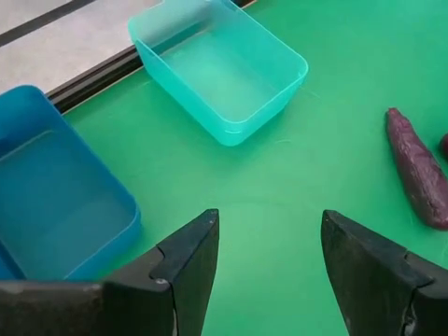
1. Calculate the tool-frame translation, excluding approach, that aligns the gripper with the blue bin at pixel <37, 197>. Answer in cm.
21.0 cm to the left and 7.3 cm down
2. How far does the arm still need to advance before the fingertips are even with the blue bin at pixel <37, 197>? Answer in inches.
approximately 7.0 in
